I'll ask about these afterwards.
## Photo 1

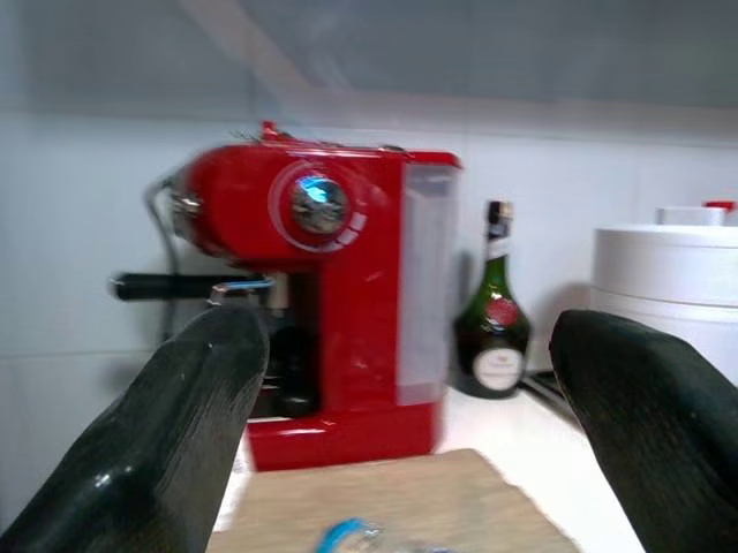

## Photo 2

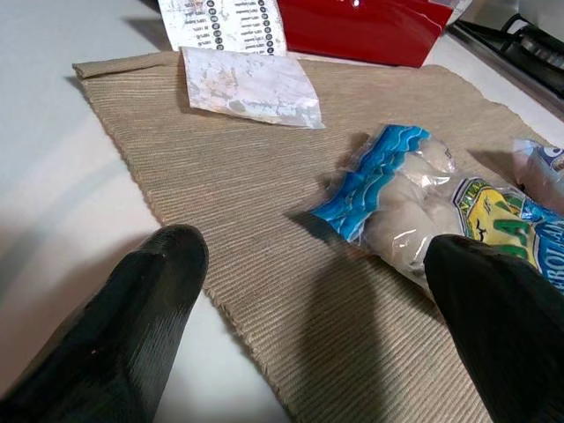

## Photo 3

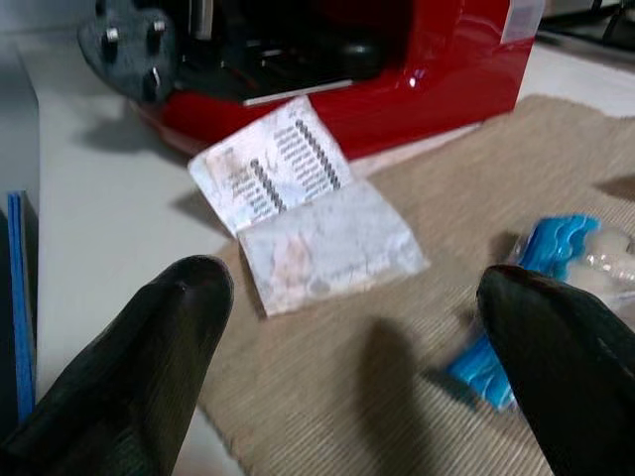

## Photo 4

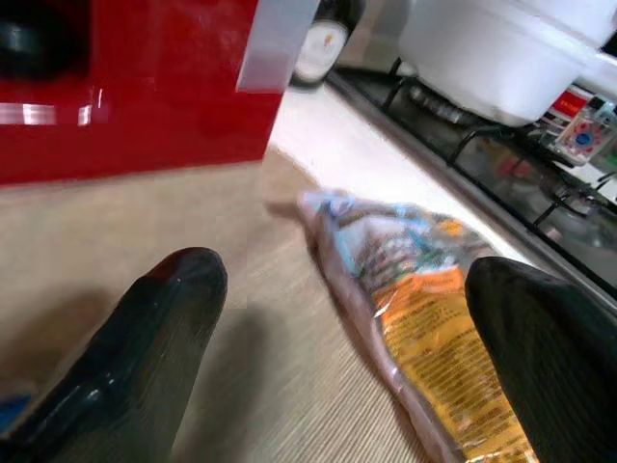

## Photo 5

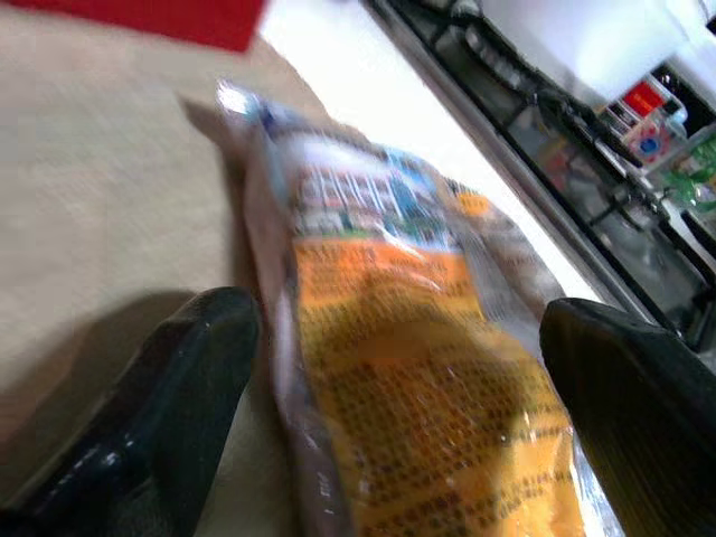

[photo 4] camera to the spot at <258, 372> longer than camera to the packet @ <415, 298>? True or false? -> false
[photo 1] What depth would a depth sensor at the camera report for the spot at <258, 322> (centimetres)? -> approximately 9 cm
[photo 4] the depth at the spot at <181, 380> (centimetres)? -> approximately 8 cm
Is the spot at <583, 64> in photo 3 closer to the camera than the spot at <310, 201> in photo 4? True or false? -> false
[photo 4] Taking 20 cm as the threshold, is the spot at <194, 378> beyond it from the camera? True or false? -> false
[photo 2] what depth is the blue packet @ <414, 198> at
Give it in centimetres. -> approximately 15 cm
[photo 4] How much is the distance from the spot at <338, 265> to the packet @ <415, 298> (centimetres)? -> approximately 4 cm
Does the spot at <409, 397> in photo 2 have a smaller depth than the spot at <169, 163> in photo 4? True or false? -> true
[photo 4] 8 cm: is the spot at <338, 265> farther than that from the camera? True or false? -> true
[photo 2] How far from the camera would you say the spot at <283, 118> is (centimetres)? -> approximately 18 cm
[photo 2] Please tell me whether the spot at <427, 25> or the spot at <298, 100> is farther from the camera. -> the spot at <427, 25>
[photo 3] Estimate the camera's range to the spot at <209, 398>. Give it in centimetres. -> approximately 13 cm
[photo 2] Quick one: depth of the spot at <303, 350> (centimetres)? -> approximately 11 cm
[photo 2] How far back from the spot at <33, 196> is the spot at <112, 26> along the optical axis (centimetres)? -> approximately 8 cm
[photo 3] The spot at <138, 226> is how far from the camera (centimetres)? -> approximately 20 cm
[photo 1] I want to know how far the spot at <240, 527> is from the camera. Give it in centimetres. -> approximately 34 cm
